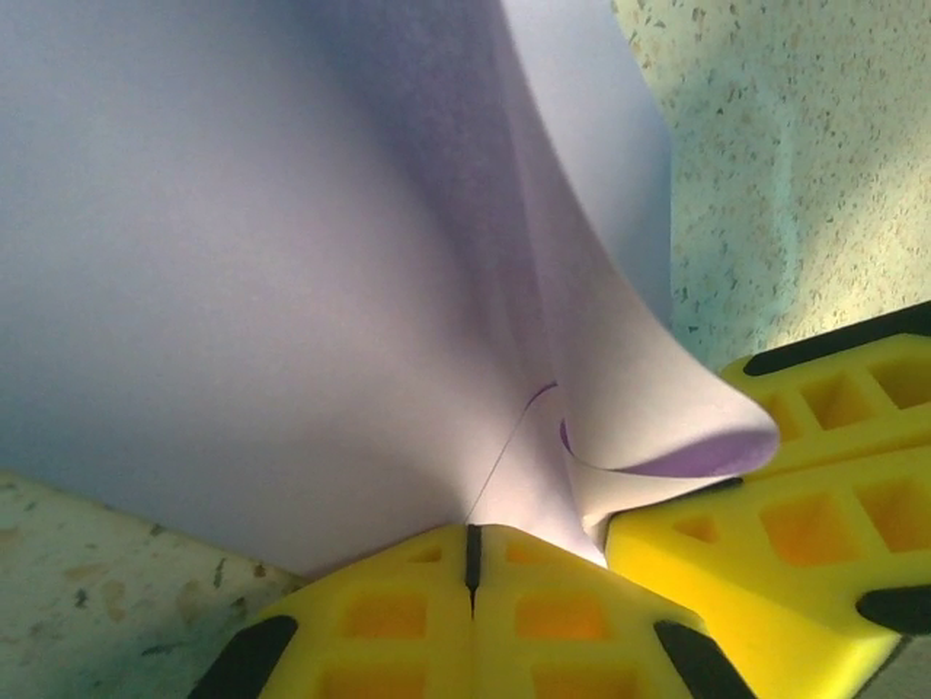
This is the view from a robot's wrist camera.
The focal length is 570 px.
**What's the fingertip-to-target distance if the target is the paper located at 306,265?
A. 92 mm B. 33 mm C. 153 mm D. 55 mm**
D

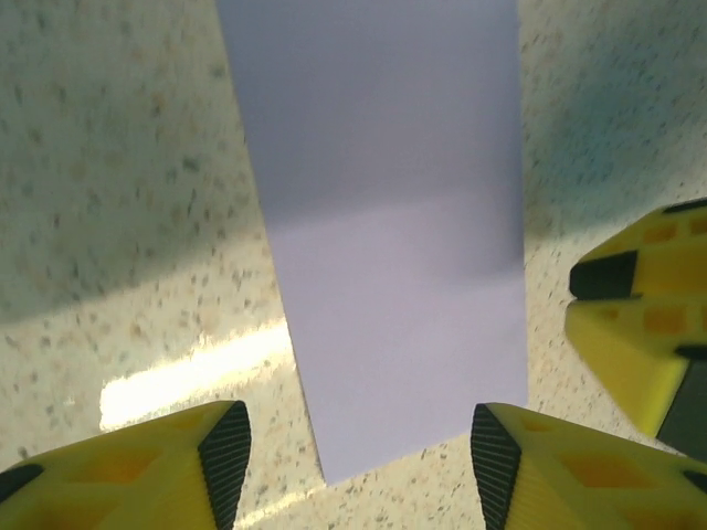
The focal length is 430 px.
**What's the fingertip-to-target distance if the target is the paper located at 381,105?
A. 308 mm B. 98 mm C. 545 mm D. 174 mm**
B

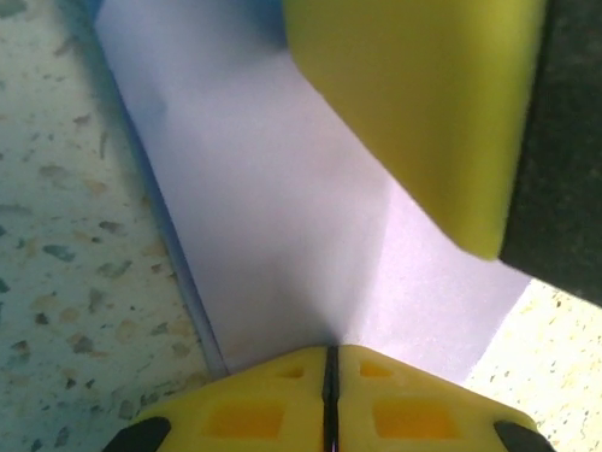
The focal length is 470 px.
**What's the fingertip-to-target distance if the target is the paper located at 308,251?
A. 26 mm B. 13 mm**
A

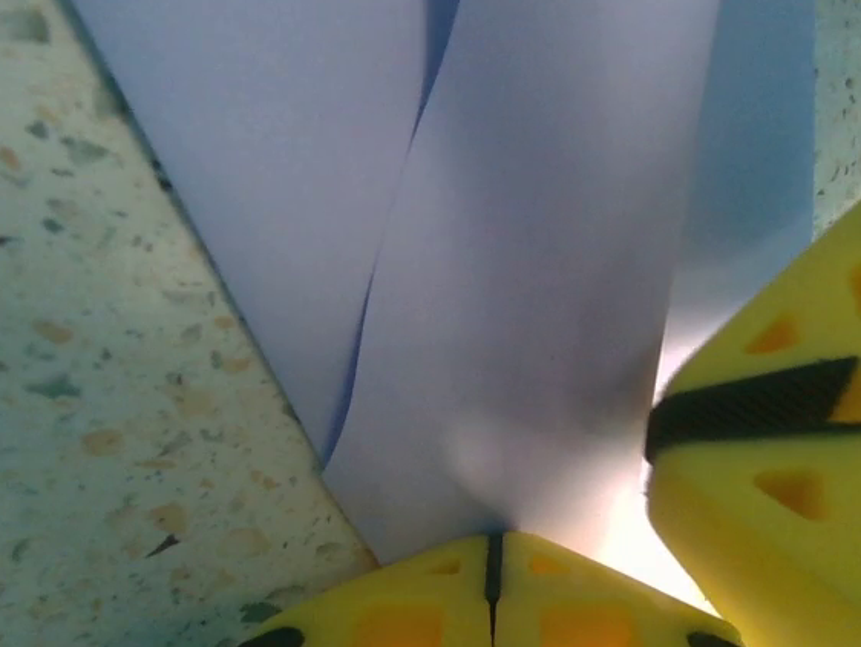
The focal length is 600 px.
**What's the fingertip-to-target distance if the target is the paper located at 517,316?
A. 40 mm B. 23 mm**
A

